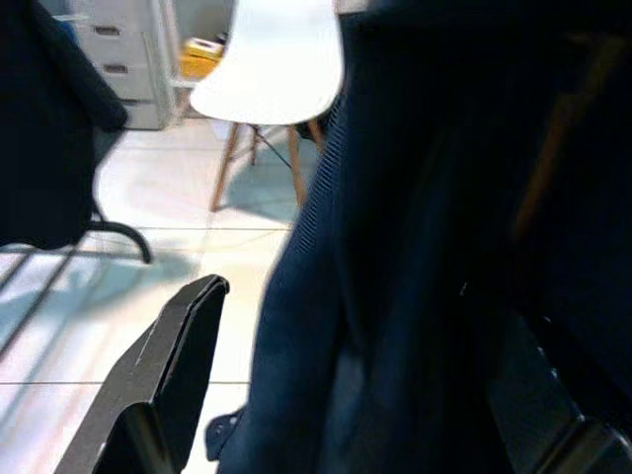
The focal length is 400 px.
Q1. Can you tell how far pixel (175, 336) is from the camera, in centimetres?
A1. Approx. 7.8 centimetres

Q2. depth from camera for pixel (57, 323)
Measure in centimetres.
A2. Approx. 96.6 centimetres

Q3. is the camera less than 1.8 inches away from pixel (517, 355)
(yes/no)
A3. No

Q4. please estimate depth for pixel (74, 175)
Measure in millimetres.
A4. Approx. 811 millimetres

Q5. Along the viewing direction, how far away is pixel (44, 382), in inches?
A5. Approx. 33.7 inches

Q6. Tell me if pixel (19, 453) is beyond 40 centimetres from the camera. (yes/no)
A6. Yes

